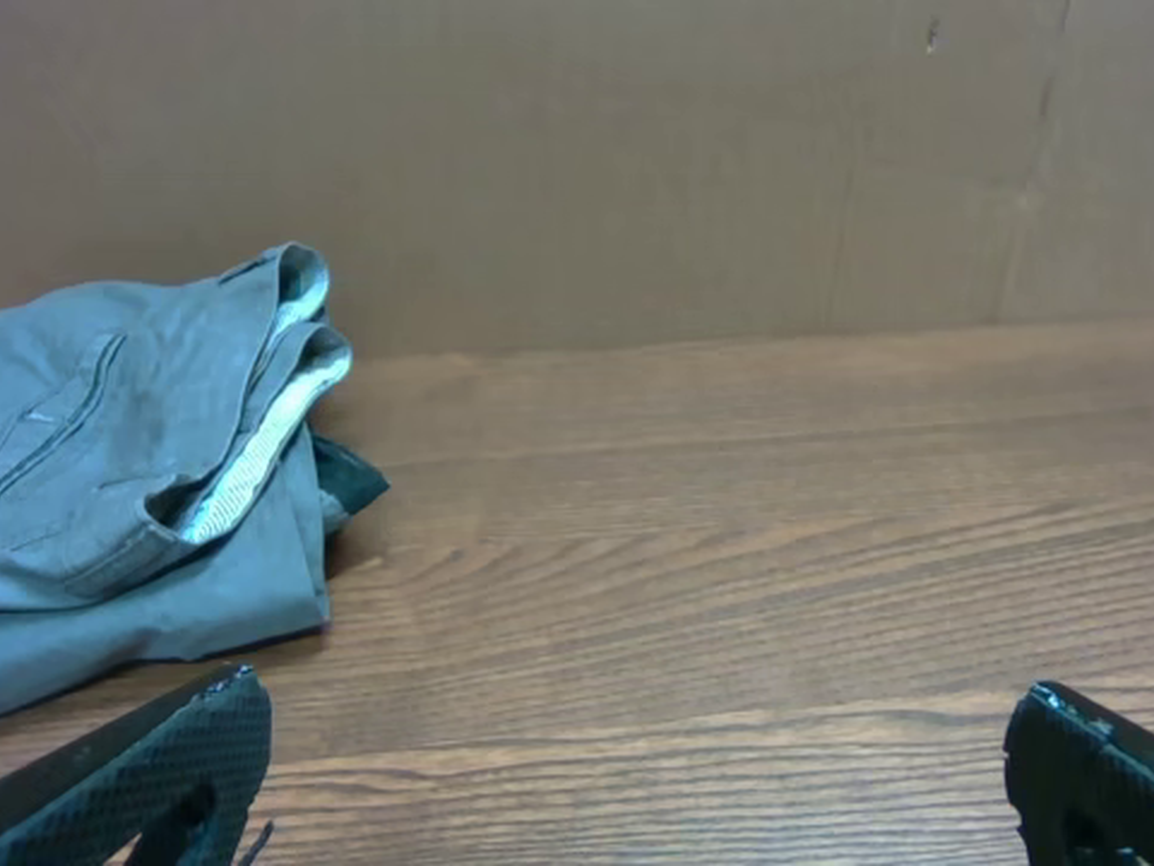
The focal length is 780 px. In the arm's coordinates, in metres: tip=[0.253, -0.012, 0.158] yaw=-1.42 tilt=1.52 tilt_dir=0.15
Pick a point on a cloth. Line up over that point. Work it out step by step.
Cloth: at (99, 496)
Where the gripper would land: below the picture
Error right in the picture: about -0.223 m
Error up in the picture: about 0.200 m
Picture right, in the arm's axes = (cos(yaw), sin(yaw)) = (cos(-1.42), sin(-1.42)) = (0.150, -0.989)
Picture up, in the arm's axes = (-sin(yaw), cos(yaw)) = (0.989, 0.150)
Move = error right * picture right + error up * picture up = -0.223 * (0.150, -0.989) + 0.200 * (0.989, 0.150) = (0.164, 0.251) m
Target = tip + move = (0.253, -0.012) + (0.164, 0.251) = (0.417, 0.239) m
Distance to move = sqrt(0.164^2 + 0.251^2) = 0.300 m
Lined up before moving (within 0.02 m)? 0.300 >= 0.02, so no
